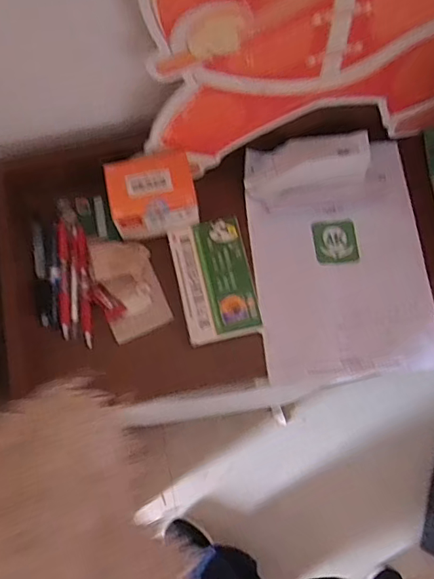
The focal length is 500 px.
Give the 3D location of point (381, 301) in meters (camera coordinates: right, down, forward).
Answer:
(0.194, 0.014, 0.591)

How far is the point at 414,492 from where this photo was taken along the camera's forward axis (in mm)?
1144

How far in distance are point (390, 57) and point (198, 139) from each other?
8.60 inches

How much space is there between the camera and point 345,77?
0.518 m

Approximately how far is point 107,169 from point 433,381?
3.305 feet

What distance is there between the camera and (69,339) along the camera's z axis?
0.578 m

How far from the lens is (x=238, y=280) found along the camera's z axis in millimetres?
579

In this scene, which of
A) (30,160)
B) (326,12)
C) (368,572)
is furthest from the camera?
(368,572)

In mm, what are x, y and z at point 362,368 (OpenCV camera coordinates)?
(167, 91, 572)

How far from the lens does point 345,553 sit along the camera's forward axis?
3.769 feet

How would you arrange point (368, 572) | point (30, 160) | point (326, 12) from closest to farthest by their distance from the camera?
1. point (326, 12)
2. point (30, 160)
3. point (368, 572)

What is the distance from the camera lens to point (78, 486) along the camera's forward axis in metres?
0.163

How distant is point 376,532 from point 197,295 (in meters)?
0.878

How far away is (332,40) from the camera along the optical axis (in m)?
0.464

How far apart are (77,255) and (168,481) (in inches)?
29.91

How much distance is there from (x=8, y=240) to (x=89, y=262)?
0.092 metres

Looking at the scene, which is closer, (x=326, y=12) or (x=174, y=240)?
(x=326, y=12)

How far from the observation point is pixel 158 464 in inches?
46.32

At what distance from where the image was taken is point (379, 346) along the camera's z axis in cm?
57.7

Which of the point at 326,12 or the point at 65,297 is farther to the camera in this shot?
the point at 65,297

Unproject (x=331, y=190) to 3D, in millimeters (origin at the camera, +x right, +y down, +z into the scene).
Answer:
(144, -125, 626)

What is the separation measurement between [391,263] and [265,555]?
864mm

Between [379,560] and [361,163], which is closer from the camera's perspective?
[361,163]
